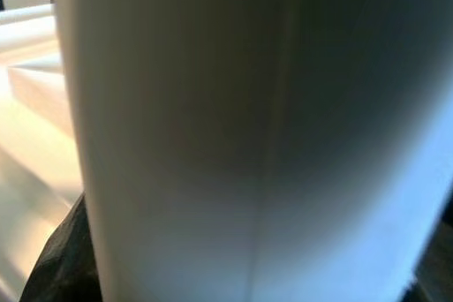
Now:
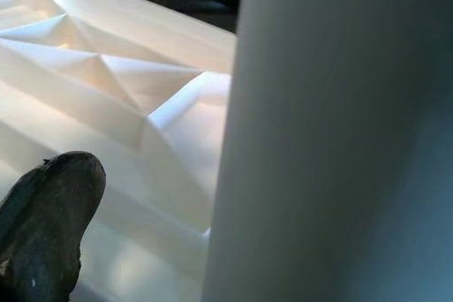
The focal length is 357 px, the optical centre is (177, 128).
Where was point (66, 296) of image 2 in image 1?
on the gripper
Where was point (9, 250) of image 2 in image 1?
on the gripper
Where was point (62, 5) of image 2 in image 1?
hidden
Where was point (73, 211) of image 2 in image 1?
on the gripper
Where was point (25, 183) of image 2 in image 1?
on the gripper
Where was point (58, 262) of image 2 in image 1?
on the gripper
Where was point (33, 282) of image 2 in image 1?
on the gripper
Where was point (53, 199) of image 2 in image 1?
on the gripper
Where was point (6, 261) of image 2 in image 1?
on the gripper
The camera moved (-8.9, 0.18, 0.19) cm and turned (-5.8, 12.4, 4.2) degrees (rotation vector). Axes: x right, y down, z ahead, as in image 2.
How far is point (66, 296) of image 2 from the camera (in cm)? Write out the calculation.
Match in image 1: it moves with the camera, so can't triangulate
Depth by eye ≈ 7.4 cm
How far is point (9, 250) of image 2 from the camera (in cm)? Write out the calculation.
Match in image 1: it moves with the camera, so can't triangulate
Depth by eye ≈ 6.0 cm
